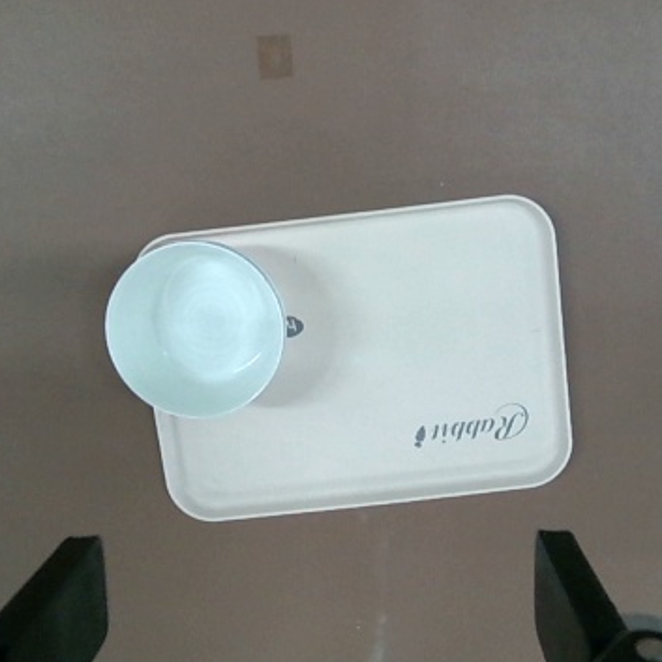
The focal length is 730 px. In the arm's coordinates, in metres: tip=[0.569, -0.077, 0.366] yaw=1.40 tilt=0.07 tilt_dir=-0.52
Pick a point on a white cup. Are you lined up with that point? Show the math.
White cup: at (199, 325)
Spot straight below the gripper: (368, 277)
Gap right in the picture ≈ -0.122 m
Gap up in the picture ≈ -0.030 m
Picture right, in the arm's axes = (cos(yaw), sin(yaw)) = (cos(1.40), sin(1.40)) = (0.170, 0.985)
Picture up, in the arm's axes = (-sin(yaw), cos(yaw)) = (-0.985, 0.170)
Move = gap right · picture right + gap up · picture up = -0.122 · (0.170, 0.985) + (-0.030) · (-0.985, 0.170) = (0.009, -0.125) m
Target = tip + move = (0.569, -0.077) + (0.009, -0.125) = (0.578, -0.202) m
Length of the move = √(0.009² + (-0.125)²) = 0.125 m
Lined up (within 0.02 m)? 0.125 ≥ 0.02, so no
